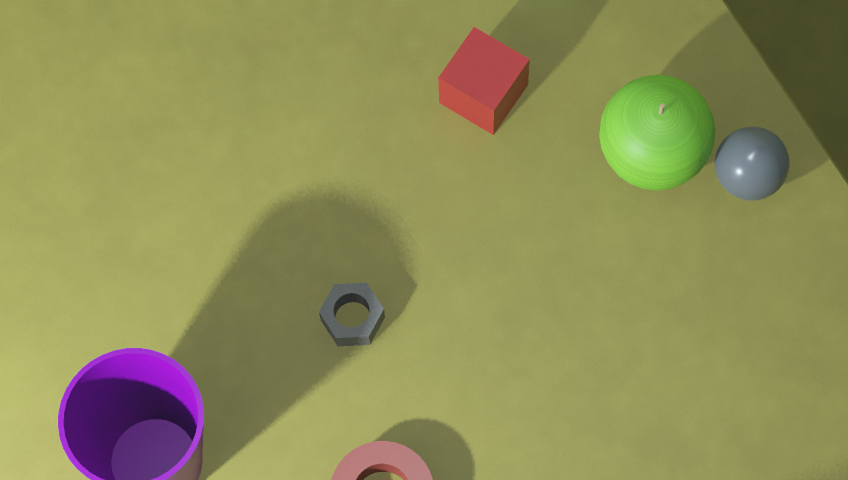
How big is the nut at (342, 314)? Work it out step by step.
True span: about 3.7 cm
Opposite edges: (319, 314), (384, 314)
Apparent span = 384 - 319 = 65 px
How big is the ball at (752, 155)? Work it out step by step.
True span: about 4.2 cm
Opposite edges: (752, 126), (752, 200)
Apparent span = 200 - 126 = 74 px
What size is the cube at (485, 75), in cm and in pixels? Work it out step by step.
True span: about 5.0 cm
Opposite edges: (462, 115), (504, 45)
Apparent span = sqrt((504 - 462)^2 + (115 - 45)^2) = 82 px
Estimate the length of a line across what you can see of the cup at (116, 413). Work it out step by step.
True span: about 7.6 cm
Opposite edges: (58, 413), (203, 413)
Apparent span = 203 - 58 = 145 px
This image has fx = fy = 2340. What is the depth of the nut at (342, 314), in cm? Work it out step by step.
Distance from the camera = focal length * true span / apparent span = 2340 * 3.7 / 65 = 133.2 cm
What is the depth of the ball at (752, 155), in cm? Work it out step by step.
Distance from the camera = focal length * true span / apparent span = 2340 * 4.2 / 74 = 132.8 cm
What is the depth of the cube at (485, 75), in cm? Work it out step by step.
Distance from the camera = focal length * true span / apparent span = 2340 * 5.0 / 82 = 142.7 cm
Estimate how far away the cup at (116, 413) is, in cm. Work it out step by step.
Distance from the camera = focal length * true span / apparent span = 2340 * 7.6 / 145 = 122.6 cm
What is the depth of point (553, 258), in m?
1.353
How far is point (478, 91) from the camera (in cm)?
134.7
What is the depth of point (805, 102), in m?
2.100
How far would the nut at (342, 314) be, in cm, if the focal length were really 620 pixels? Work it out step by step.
Distance from the camera = focal length * true span / apparent span = 620 * 3.7 / 65 = 35.3 cm
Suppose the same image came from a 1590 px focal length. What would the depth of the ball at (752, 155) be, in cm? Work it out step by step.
Distance from the camera = focal length * true span / apparent span = 1590 * 4.2 / 74 = 90.2 cm
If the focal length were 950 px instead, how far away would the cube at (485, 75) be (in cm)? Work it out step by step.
Distance from the camera = focal length * true span / apparent span = 950 * 5.0 / 82 = 57.9 cm
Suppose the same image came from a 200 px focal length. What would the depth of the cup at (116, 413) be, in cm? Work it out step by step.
Distance from the camera = focal length * true span / apparent span = 200 * 7.6 / 145 = 10.5 cm
